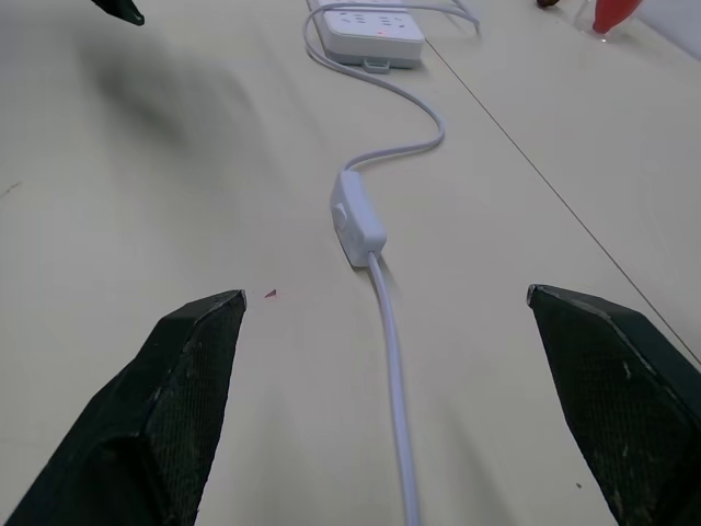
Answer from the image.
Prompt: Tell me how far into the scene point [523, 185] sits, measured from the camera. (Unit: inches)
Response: 12.7 in

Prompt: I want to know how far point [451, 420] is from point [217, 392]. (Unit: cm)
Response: 13.8 cm

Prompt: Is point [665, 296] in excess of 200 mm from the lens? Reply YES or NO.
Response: YES

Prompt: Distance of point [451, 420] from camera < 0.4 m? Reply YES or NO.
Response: YES

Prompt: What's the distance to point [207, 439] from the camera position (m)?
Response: 0.077 m

